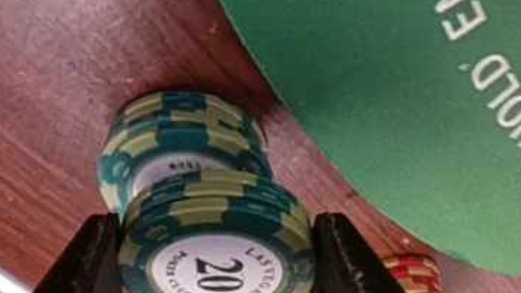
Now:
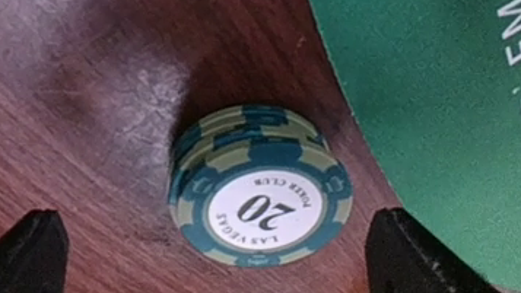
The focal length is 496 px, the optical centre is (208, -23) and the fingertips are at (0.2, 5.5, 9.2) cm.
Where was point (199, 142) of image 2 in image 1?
[118, 127]
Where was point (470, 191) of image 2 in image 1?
[430, 174]
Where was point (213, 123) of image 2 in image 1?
[136, 109]
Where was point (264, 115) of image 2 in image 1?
[182, 101]
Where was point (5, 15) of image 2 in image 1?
out of view
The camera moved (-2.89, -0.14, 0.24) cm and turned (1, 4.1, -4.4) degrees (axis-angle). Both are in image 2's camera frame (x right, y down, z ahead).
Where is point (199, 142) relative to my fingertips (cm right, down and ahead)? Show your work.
Match in image 1: (118, 127)
Lens distortion: small
With the camera's turn undone = (118, 127) rotated by (-1, -4.1, 4.4) degrees = (68, 130)
Disparity in x = 68 - 199 = -131 px
Pixels from centre = 68 - 208 = -140 px
Depth = (focal length · move right - pixels from centre · move ahead) / disparity = (496 · (-2.89) - (-140) · 0.24) / (-131) = (-1433.44 - (-33.6)) / (-131) = -1399.84 / (-131) = 10.7 cm
Right of the camera = (x - centre x) · depth / focal length = (199 - 208) · 10.7 / 496 = -0.2 cm
Down from the camera = (y - centre y) · depth / focal length = (142 - (-23)) · 10.7 / 496 = 3.6 cm
Offset = (right, down, depth) - fingertips = (-0.2, 3.6, 10.7) - (0.2, 5.5, 9.2) = (-0.4, -1.9, 1.5) cm
Between the fingers? no
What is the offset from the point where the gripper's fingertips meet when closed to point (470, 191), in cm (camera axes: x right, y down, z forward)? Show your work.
Match in image 1: (430, 174)
Lens distortion: too large to triangulate
Estimated depth ≈ 12.5 cm
Right of the camera ≈ 7.9 cm
Down from the camera ≈ 6.4 cm
Offset = (right, down, depth) - fingertips = (7.9, 6.4, 12.5) - (0.2, 5.5, 9.2) = (7.7, 0.9, 3.3) cm
Between the fingers? no
